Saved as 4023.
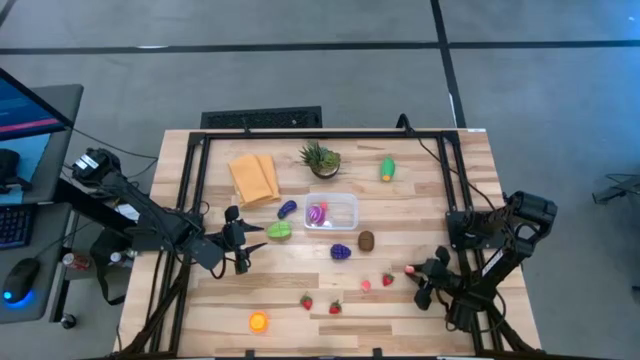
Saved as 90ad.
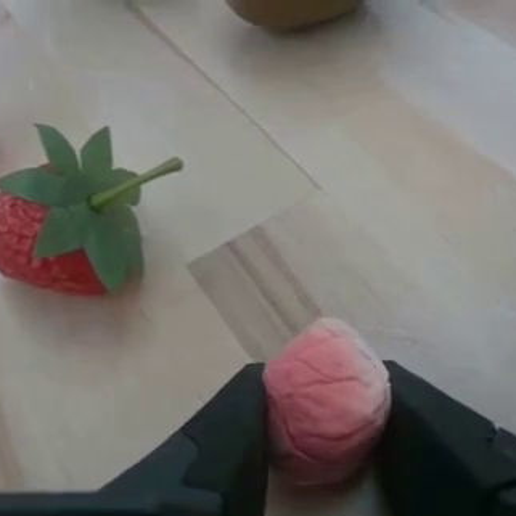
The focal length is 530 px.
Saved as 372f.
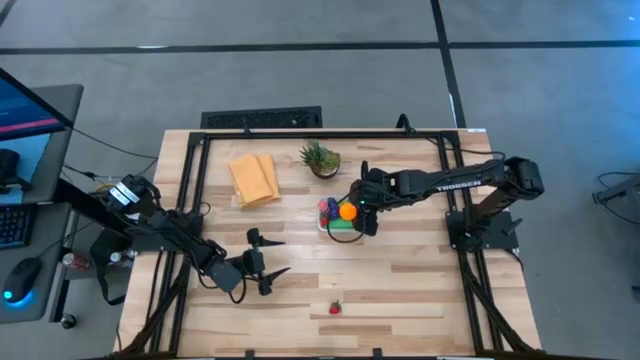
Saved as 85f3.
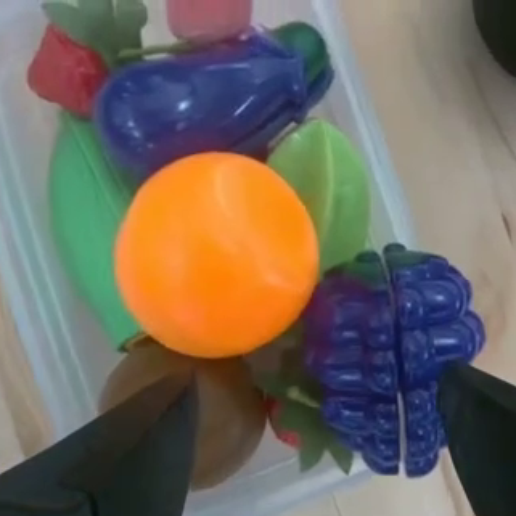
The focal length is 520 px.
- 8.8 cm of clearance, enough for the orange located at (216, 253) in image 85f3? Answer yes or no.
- yes
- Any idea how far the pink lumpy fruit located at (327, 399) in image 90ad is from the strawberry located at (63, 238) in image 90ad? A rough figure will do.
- about 7 cm
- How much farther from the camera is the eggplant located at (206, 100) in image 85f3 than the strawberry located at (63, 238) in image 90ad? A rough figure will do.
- 2 cm
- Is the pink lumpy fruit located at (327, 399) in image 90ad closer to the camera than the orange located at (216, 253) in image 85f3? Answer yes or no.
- yes
